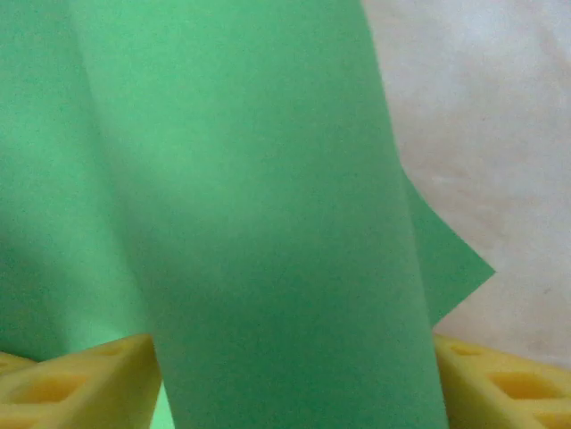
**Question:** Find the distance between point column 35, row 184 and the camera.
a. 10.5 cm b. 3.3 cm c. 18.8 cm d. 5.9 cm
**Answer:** a.

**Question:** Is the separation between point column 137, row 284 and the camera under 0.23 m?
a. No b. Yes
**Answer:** b.

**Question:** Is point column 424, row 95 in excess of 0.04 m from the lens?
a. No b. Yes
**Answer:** b.

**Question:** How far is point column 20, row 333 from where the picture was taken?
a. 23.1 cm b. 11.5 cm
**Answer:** b.

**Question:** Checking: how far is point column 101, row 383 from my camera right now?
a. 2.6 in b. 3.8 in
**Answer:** a.

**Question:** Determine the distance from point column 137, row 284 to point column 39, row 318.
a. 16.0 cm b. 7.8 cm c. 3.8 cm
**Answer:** c.

